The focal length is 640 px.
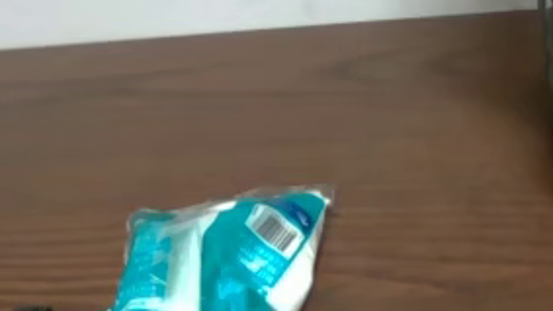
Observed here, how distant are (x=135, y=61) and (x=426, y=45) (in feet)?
0.879

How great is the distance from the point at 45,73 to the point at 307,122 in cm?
27.7

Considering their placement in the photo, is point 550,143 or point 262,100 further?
point 262,100

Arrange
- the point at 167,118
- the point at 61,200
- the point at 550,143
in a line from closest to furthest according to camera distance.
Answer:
1. the point at 550,143
2. the point at 61,200
3. the point at 167,118

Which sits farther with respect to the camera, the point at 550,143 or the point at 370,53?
the point at 370,53

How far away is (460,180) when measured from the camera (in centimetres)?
38.6

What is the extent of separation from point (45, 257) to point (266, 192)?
5.21 inches

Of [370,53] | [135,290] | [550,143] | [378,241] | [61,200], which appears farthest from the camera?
[370,53]

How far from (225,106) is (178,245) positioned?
8.43 inches

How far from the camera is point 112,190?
0.436 metres

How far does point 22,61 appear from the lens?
2.124 feet

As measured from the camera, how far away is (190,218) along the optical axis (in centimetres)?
33.4

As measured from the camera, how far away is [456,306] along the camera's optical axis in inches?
12.10

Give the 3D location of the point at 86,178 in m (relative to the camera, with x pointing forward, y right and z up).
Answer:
(0.455, -0.127, -0.015)

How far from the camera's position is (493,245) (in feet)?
1.100

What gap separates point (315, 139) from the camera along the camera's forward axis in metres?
0.451

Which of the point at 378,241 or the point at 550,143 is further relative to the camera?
the point at 550,143

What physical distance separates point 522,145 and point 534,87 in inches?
3.23

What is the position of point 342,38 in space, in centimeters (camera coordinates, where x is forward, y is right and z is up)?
(58.9, 6.3, 11.0)

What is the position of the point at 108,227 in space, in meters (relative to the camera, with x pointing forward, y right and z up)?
(0.405, -0.100, -0.043)

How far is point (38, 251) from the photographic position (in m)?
0.396

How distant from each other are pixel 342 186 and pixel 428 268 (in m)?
0.089

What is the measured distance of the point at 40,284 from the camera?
0.372 metres
